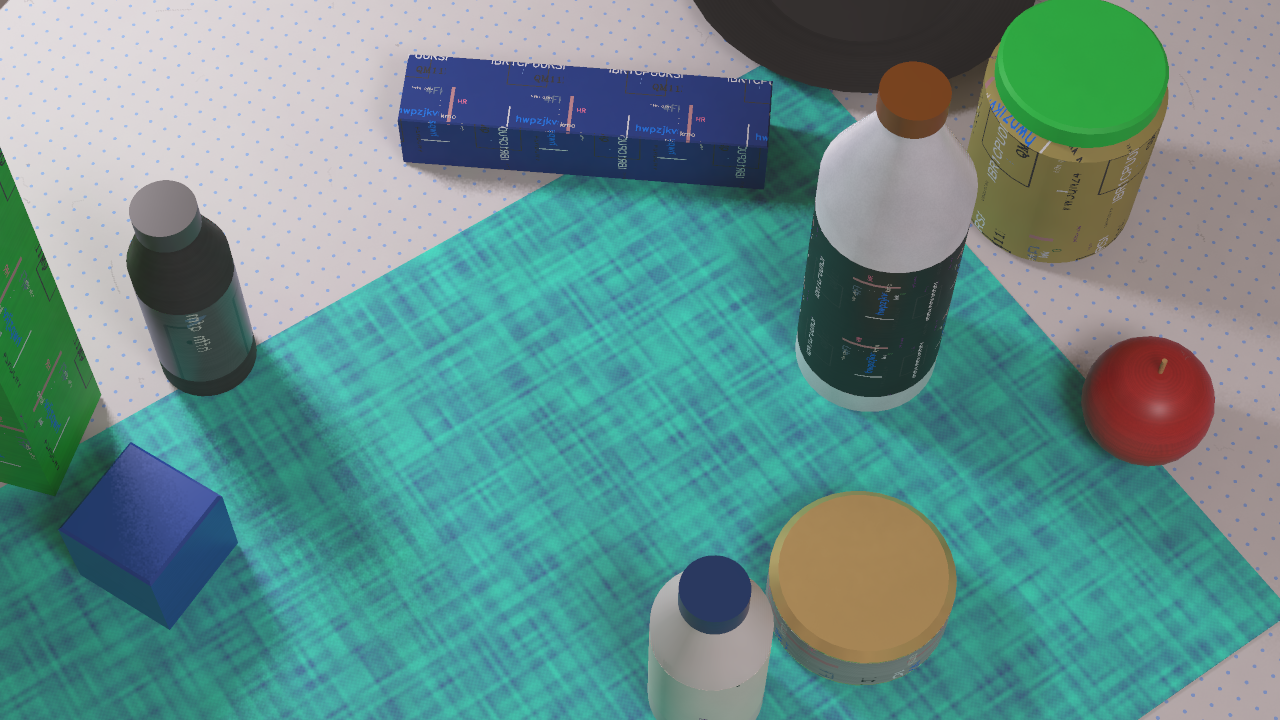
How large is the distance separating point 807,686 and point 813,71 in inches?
13.25

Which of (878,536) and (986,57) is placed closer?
(878,536)

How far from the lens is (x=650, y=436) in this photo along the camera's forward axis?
1.10 m

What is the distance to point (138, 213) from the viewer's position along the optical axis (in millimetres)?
1008

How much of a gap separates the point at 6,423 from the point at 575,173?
0.32 m

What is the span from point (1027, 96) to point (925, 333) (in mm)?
121

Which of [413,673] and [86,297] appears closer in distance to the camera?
[413,673]

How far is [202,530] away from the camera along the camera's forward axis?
102.7cm

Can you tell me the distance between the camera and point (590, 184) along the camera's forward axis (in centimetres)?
117.4

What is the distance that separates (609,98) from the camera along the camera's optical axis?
1154mm

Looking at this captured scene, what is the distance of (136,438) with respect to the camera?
1100 mm

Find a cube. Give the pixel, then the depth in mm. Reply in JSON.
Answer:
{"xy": [149, 535], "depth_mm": 1017}

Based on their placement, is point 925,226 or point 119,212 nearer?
point 925,226

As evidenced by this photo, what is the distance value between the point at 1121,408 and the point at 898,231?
159 mm

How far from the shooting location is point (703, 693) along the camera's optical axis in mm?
970

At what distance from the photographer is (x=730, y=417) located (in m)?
1.11

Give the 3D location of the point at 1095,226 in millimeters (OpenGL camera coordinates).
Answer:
(224, 66, -1124)

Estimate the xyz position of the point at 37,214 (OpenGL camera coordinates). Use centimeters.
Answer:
(-30.7, 7.4, -116.3)

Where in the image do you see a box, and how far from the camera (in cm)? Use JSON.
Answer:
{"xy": [585, 121], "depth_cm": 114.7}
